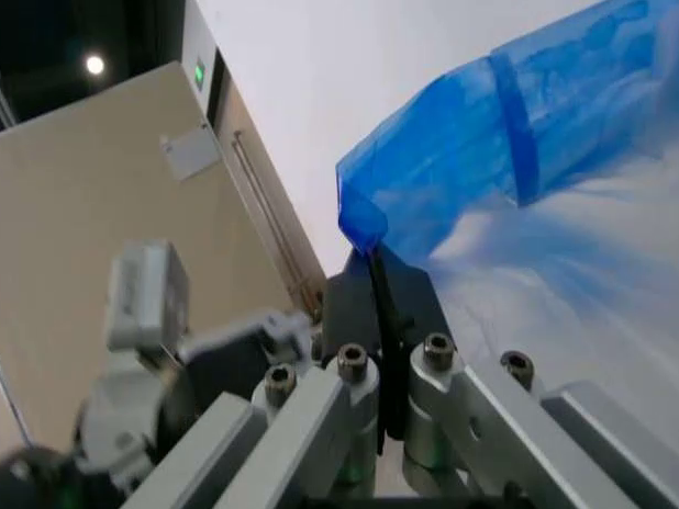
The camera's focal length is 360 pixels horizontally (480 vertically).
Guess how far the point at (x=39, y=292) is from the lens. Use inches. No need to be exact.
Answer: ~62 in
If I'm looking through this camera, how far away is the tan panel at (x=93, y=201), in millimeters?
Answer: ~1718 mm
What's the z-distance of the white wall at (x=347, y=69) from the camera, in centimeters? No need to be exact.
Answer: ~56 cm
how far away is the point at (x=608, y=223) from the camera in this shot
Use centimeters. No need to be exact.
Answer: ~36 cm
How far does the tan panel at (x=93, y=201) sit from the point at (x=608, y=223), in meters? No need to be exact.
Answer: ~2.02 m
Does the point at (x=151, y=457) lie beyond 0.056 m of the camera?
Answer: Yep
